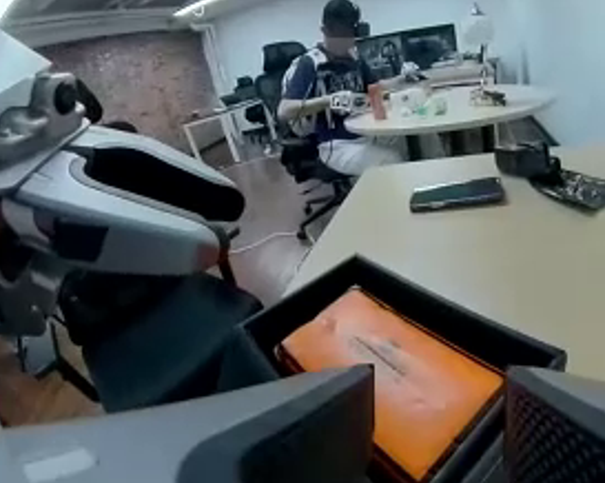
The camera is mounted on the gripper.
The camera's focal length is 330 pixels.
the spot at pixel [532, 23] or the spot at pixel [397, 413] nearer to camera

the spot at pixel [397, 413]

what is distance of the pack @ [393, 388] to the camera

approx. 19.1 centimeters

Find which of the spot at pixel [570, 69] and the spot at pixel [262, 355] lies farther from the camera.

the spot at pixel [570, 69]

Please tell me the depth of the spot at pixel [566, 109] as seen from the camera.

approx. 179.1 centimeters

Is the spot at pixel [455, 213] more in the foreground than the spot at pixel [211, 58]?

yes

